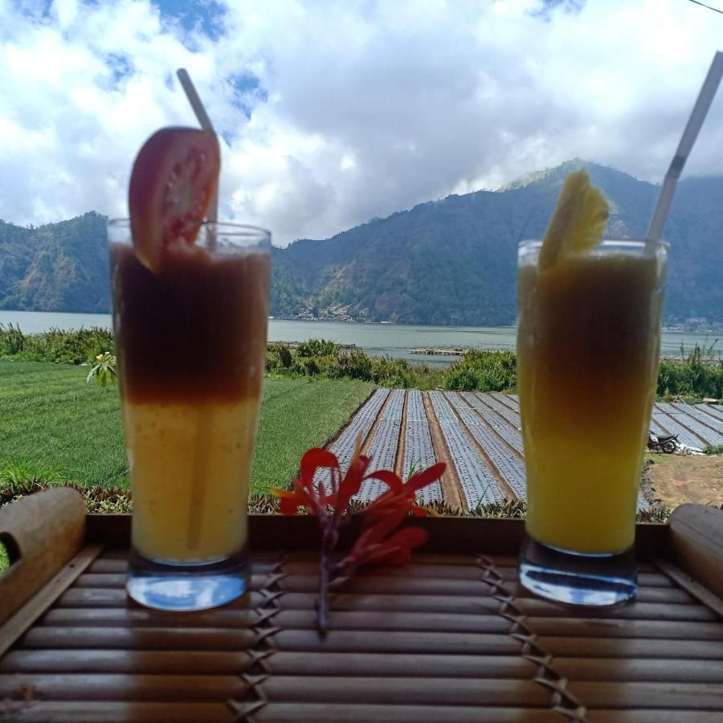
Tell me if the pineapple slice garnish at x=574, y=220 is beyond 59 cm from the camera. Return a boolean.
False
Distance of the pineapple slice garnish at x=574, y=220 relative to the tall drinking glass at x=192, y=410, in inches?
Around 6.6 in.
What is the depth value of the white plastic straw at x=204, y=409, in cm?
Around 37.2 cm.
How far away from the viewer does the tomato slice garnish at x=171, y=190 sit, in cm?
Around 34.5 cm.
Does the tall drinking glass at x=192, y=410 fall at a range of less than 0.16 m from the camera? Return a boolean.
False
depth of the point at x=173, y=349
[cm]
Around 36.8 cm.
